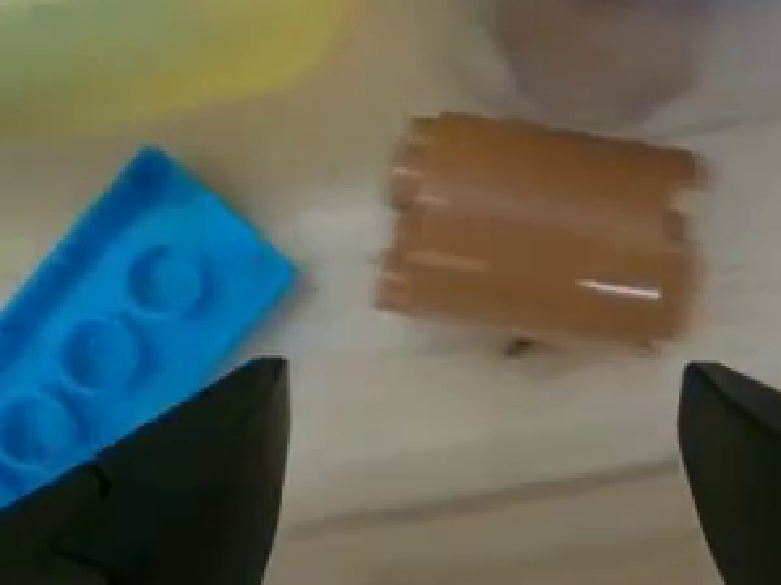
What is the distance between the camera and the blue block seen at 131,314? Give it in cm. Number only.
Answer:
13.5
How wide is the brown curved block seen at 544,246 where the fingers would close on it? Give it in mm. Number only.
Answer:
40
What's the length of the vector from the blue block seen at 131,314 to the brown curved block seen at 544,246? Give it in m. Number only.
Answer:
0.066
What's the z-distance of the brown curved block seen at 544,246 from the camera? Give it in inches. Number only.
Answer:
4.6
